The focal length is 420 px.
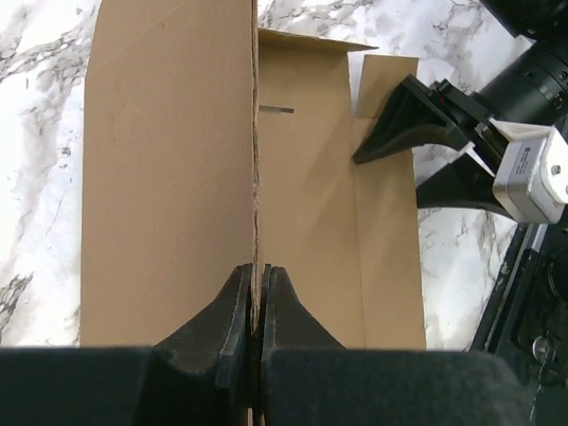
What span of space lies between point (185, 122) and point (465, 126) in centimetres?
21.4

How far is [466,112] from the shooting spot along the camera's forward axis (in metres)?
0.303

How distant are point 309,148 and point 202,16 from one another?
0.693 feet

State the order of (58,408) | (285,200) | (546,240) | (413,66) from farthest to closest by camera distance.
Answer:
(546,240) > (413,66) > (285,200) > (58,408)

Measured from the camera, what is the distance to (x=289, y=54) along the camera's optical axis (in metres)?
0.395

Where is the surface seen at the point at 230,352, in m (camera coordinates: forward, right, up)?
(0.074, -0.010, -0.025)

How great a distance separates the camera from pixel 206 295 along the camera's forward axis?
0.164 metres

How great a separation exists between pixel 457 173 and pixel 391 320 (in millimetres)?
149

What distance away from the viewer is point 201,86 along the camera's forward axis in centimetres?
18.3

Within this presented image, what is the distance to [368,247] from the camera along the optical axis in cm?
38.9

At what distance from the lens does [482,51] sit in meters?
0.515

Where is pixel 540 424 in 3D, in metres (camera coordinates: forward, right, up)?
(0.420, 0.265, -0.218)

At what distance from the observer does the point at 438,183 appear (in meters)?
0.396

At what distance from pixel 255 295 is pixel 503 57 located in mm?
540

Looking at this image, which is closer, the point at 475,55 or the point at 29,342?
the point at 29,342

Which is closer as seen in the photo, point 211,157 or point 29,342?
point 211,157

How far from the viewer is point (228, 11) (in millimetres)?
173

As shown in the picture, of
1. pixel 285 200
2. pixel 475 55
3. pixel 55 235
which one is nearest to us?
pixel 55 235

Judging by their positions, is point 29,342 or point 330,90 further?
point 330,90

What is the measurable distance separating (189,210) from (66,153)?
8.46 inches

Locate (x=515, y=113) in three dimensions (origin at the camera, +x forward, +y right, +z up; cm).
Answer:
(30.0, 16.7, 7.1)

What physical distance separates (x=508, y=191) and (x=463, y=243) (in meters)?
0.205

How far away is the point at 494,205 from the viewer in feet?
1.119
